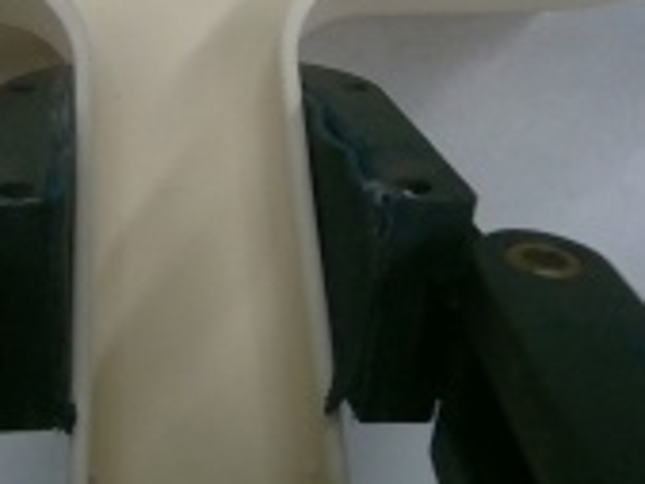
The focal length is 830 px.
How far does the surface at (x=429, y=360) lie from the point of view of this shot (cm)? 8 cm
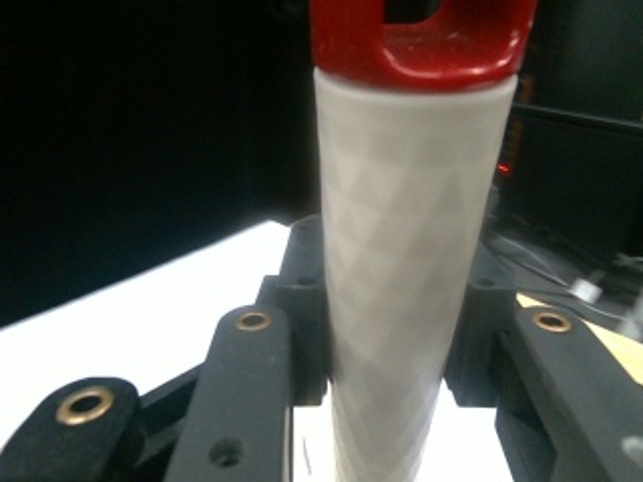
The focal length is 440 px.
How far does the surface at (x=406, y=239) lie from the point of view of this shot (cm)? 6 cm
